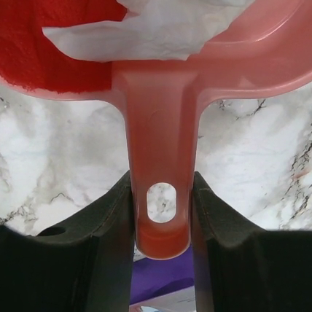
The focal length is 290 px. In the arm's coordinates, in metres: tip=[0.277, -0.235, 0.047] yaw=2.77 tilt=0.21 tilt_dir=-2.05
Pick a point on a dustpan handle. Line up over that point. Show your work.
Dustpan handle: at (160, 131)
Going straight down, the gripper lands at: (164, 177)
Gap right in the picture ≈ 0.000 m
Gap up in the picture ≈ 0.045 m
Picture right, in the arm's axes = (cos(yaw), sin(yaw)) = (cos(2.77), sin(2.77)) = (-0.932, 0.363)
Picture up, in the arm's axes = (-sin(yaw), cos(yaw)) = (-0.363, -0.932)
Move = gap right · picture right + gap up · picture up = 0.000 · (-0.932, 0.363) + 0.045 · (-0.363, -0.932) = (-0.016, -0.042) m
Target = tip + move = (0.277, -0.235) + (-0.016, -0.042) = (0.261, -0.277) m
Length of the move = √((-0.016)² + (-0.042)²) = 0.045 m
Lined up before the move (within 0.02 m)? 0.045 ≥ 0.02, so no
